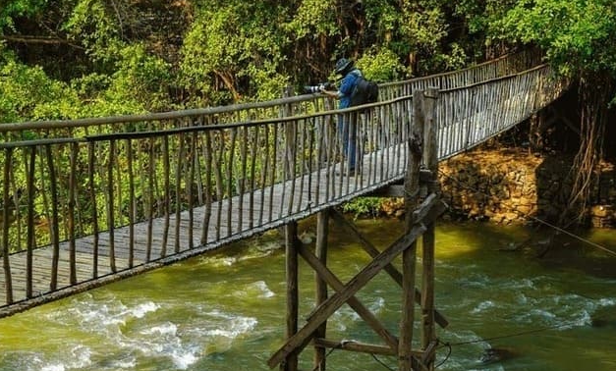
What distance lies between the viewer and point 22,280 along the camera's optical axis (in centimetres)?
572

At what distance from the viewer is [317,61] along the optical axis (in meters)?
19.5

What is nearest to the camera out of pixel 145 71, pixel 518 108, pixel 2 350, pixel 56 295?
pixel 56 295

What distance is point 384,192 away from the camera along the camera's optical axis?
353 inches

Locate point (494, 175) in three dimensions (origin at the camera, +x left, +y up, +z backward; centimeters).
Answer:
(-438, 24, -1873)

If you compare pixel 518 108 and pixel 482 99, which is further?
pixel 518 108

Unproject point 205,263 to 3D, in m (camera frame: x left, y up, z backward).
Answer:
(2.15, -1.64, -16.57)

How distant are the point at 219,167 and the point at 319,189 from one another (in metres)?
1.81

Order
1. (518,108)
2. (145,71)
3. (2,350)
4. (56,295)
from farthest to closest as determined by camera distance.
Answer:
(145,71), (518,108), (2,350), (56,295)

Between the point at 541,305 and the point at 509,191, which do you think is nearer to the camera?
the point at 541,305

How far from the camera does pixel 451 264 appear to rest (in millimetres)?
15780

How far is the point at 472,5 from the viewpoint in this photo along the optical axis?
18.0 metres

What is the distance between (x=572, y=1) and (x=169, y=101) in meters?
8.86

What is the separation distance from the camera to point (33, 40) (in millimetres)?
18988

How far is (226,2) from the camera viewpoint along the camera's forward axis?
60.1ft

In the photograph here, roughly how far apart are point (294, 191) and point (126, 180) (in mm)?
8324

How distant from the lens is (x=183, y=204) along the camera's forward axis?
15645 millimetres

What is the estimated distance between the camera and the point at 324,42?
63.0ft

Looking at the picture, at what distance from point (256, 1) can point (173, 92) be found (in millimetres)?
2920

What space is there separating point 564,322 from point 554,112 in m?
7.66

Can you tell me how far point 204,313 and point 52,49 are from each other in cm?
1078

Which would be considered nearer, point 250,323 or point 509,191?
point 250,323

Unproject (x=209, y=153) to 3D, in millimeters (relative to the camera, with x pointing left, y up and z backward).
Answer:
(818, 265, -6554)
